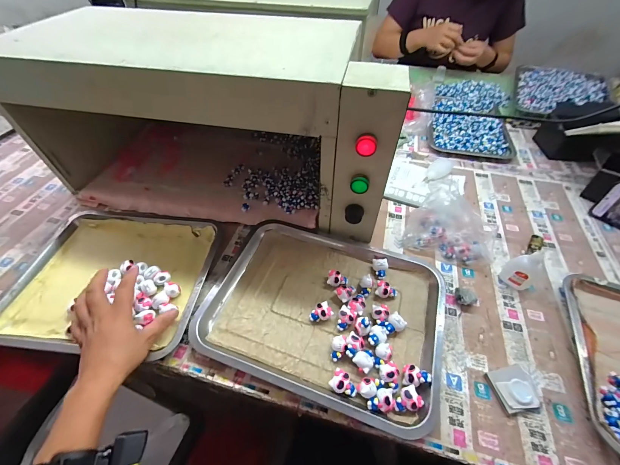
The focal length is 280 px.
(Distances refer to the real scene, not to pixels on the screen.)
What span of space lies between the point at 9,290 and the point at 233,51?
20.26 inches

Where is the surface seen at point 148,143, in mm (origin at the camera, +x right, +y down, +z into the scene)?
(-418, -230, 712)

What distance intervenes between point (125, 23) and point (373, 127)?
46.3 cm

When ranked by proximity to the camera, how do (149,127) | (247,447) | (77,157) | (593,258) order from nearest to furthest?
(593,258), (77,157), (149,127), (247,447)

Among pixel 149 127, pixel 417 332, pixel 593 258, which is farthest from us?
pixel 149 127

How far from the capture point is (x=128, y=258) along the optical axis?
498 mm

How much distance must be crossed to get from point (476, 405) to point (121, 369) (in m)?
0.45

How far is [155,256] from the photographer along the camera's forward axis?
19.98 inches

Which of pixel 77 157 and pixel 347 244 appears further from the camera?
pixel 77 157

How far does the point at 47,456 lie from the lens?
26.0cm

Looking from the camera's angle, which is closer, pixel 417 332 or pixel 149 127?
pixel 417 332

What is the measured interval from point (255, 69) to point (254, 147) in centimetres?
36.1

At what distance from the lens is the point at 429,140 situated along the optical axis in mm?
723

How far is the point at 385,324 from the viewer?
0.41 m

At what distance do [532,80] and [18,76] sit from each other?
3.898ft

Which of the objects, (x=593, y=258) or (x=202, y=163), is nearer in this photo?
(x=593, y=258)

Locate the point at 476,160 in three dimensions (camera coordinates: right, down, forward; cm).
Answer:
(40.6, -17.7, 67.3)

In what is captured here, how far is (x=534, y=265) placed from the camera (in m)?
0.43

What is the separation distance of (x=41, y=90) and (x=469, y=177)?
83.3 centimetres

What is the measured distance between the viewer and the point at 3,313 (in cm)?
42.6

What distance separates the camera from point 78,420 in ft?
0.92

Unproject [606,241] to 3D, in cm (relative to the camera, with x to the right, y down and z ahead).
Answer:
(53.6, 1.5, 49.8)

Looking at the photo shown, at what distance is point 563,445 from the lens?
0.33 meters
